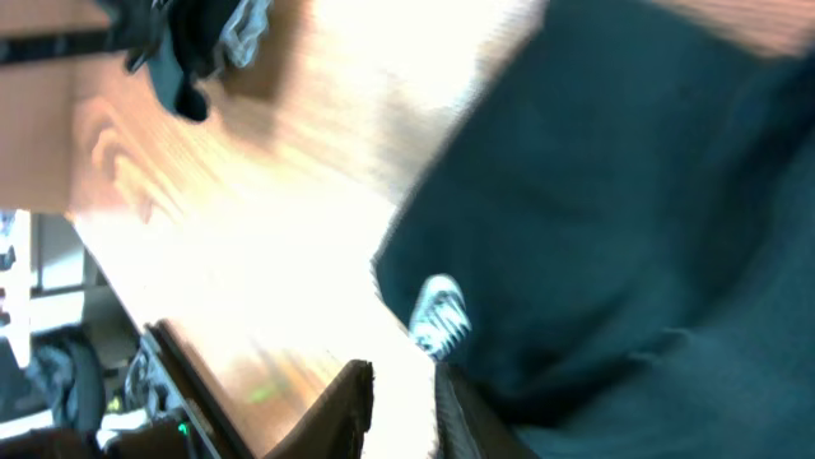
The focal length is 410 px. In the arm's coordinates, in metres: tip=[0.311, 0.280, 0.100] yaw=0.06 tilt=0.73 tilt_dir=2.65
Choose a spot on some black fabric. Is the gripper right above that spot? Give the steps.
Black fabric: pixel (609, 212)
Where the gripper would land: (541, 302)
Error right in the image ≈ 0.022 m
Error up in the image ≈ 0.038 m
Image right, in the arm's axes = (cos(yaw), sin(yaw)) = (cos(0.06), sin(0.06)) = (0.998, 0.060)
Image up, in the arm's axes = (-sin(yaw), cos(yaw)) = (-0.060, 0.998)
Move = error right × image right + error up × image up = 0.022 × (0.998, 0.060) + 0.038 × (-0.060, 0.998) = (0.020, 0.039) m
Target = tip + move = (0.311, 0.280) + (0.020, 0.039) = (0.331, 0.319) m
Length of the move = √(0.020² + 0.039²) = 0.044 m
Lined up (within 0.02 m)? 0.044 ≥ 0.02, so no
